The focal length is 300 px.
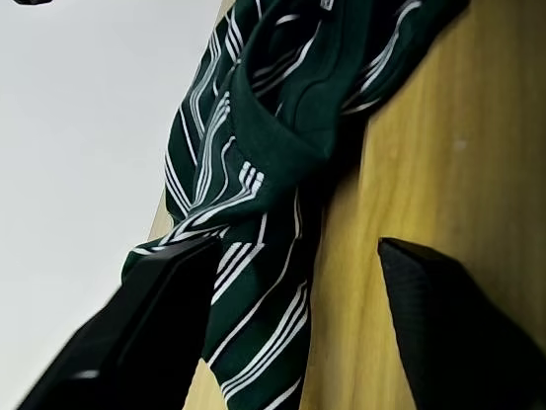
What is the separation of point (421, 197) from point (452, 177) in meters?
0.013

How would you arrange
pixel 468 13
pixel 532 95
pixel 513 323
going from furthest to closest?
1. pixel 468 13
2. pixel 532 95
3. pixel 513 323

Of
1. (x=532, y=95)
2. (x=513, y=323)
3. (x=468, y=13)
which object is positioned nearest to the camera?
(x=513, y=323)

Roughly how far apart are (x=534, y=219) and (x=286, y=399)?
117 millimetres

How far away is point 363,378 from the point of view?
4.12 inches

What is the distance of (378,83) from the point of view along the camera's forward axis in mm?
140

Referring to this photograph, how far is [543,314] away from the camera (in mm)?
62

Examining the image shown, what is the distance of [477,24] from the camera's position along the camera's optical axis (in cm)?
11.2

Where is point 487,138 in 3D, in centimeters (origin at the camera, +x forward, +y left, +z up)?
(9.3, -6.9, 2.1)

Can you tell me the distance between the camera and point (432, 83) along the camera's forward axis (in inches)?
4.77

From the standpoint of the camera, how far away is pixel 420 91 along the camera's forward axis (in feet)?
0.414

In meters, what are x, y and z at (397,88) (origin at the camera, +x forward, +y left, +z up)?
(0.141, -0.059, 0.055)

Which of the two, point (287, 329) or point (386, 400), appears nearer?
point (386, 400)

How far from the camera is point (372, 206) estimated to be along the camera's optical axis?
128 mm

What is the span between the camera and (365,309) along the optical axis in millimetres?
113

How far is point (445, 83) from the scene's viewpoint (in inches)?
4.55

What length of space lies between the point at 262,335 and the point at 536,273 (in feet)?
0.348

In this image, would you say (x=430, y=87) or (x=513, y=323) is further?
(x=430, y=87)

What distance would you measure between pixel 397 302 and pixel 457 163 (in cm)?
5.3

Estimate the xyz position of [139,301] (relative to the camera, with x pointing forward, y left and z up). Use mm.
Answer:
(61, 27, -20)

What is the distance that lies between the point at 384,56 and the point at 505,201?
0.300ft

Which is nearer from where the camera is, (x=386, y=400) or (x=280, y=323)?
(x=386, y=400)

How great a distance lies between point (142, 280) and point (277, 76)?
0.123 m
